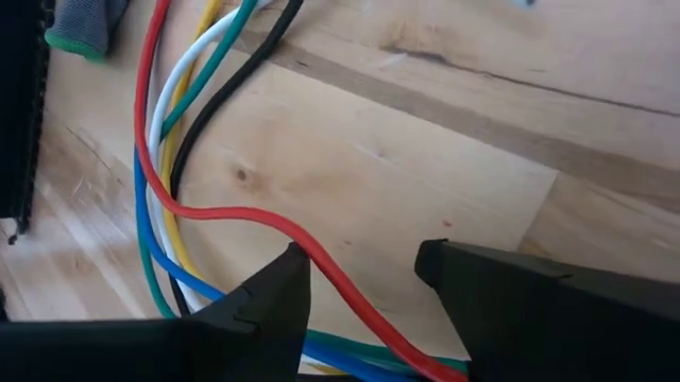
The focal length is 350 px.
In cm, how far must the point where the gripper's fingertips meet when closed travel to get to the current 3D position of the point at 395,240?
1.0

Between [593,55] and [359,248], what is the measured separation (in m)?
0.086

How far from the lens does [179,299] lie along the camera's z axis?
7.22 inches

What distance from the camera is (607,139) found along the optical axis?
0.082 metres

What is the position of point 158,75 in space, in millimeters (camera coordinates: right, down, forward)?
(-102, -65, 190)

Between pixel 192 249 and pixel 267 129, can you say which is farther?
pixel 192 249

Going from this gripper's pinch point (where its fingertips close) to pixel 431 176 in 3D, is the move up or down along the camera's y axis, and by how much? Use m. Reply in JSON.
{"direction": "up", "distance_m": 0.024}

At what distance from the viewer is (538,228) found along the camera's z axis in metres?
0.091

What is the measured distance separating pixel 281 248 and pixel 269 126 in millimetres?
52

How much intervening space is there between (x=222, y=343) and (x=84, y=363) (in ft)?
0.046

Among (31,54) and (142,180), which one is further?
(31,54)

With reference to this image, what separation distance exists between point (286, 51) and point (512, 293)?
117 mm

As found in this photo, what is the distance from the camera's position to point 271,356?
0.205 feet

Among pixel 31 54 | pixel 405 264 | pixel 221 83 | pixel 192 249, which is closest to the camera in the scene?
pixel 405 264

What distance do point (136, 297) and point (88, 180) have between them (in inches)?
3.90

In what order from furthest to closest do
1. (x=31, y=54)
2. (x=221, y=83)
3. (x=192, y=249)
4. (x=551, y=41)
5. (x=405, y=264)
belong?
(x=31, y=54), (x=192, y=249), (x=221, y=83), (x=405, y=264), (x=551, y=41)

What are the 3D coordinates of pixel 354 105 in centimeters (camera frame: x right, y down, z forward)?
(0.5, -3.1, 12.1)

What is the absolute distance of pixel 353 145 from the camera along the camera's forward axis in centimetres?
12.2

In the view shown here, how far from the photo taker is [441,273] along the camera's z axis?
103 millimetres

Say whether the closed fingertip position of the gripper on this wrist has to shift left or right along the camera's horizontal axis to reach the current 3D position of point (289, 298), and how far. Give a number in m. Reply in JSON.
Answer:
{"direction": "left", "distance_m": 0.021}

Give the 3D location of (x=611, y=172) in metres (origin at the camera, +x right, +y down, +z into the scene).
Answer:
(0.065, -0.005, 0.082)

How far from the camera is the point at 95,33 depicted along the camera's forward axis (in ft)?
0.636

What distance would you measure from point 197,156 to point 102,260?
138 mm

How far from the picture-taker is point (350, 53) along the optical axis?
0.395 feet

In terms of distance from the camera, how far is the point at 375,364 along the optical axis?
11.6 centimetres

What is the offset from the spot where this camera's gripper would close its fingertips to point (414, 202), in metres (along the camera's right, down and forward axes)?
(0.013, -0.016, 0.001)

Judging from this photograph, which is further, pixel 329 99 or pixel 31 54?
pixel 31 54
